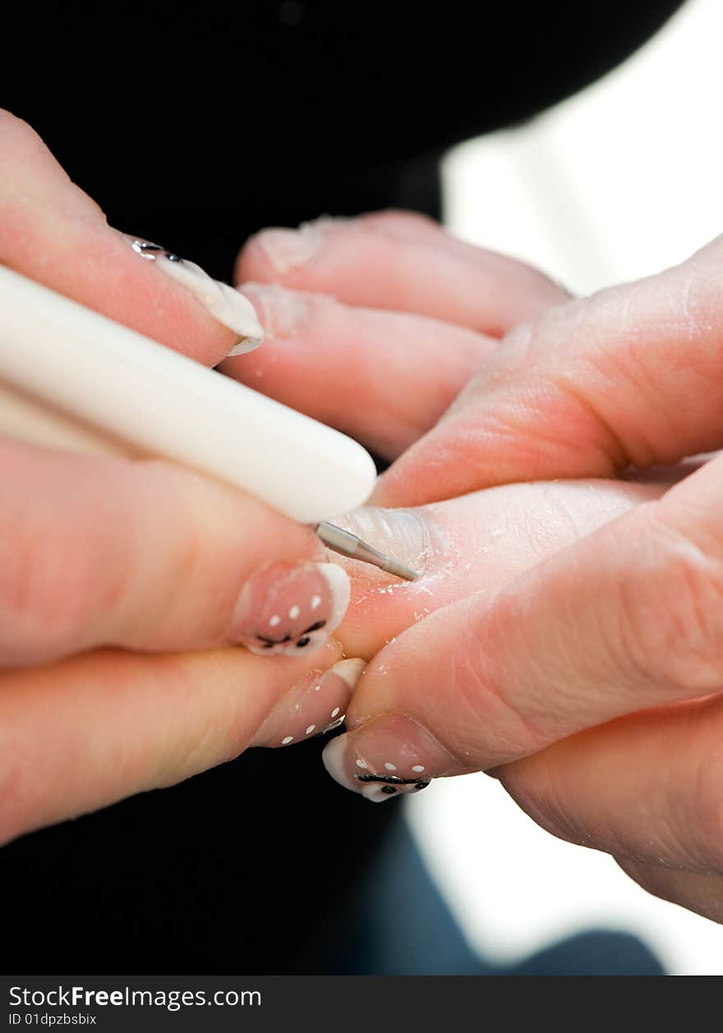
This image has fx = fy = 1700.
The electric nail drill bit is how far from the camera?
(A) 18.3 cm
(B) 12.6 cm
A
What's the distance to the point at <283, 478> from the camera position?
(A) 35.5 cm
(B) 16.2 cm
B
How far from the camera would you say the point at <405, 548> is?
(A) 6.6 cm
(B) 3.6 cm
(C) 11.9 cm
(D) 21.6 cm
D
Where along the depth axis is the point at <504, 548>, counting from the camera?
(A) 62.5 cm
(B) 105.6 cm
(C) 21.9 cm
(D) 37.1 cm
C
Say the depth of the point at <665, 778>.
(A) 18.9 cm
(B) 26.5 cm
(C) 52.1 cm
(D) 37.2 cm
A
